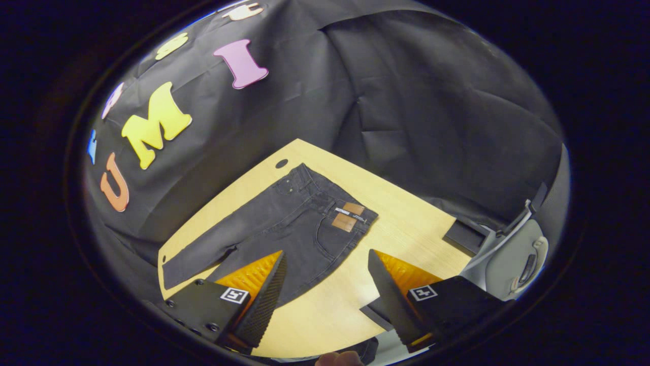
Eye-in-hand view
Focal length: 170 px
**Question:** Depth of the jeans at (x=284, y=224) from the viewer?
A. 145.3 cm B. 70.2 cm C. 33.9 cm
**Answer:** C. 33.9 cm

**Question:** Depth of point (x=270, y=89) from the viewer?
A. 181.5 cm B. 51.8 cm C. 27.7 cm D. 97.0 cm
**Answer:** B. 51.8 cm

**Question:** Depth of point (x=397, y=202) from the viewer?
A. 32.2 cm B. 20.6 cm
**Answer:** A. 32.2 cm

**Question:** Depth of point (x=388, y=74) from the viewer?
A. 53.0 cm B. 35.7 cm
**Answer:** A. 53.0 cm

